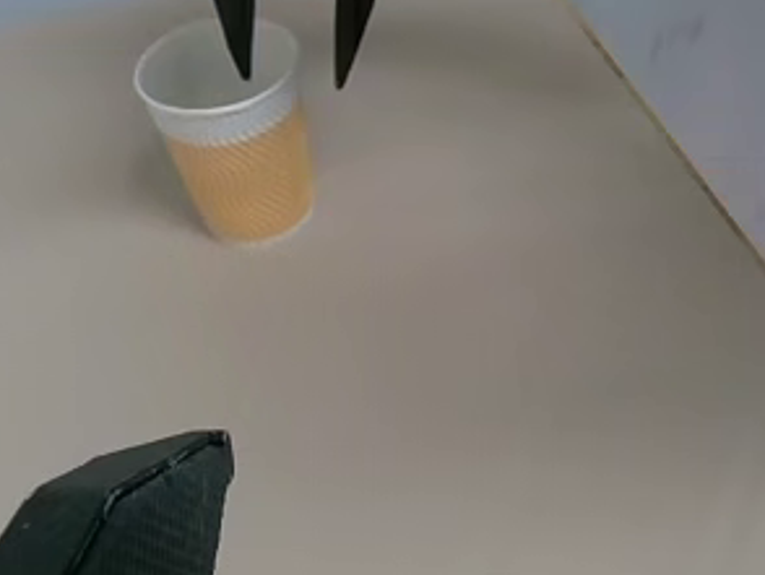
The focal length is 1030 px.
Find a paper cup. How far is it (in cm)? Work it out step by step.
Position in the image: (235, 133)
Opposite edges: (211, 18), (237, 241)
Apparent size = sqrt((237 - 211)^2 + (241 - 18)^2) = 225 px
Actual size: about 9.7 cm
Depth = focal length * actual size / apparent size = 1030 * 9.7 / 225 = 44.4 cm
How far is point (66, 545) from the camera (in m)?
0.071
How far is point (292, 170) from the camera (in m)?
0.438
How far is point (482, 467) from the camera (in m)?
0.372
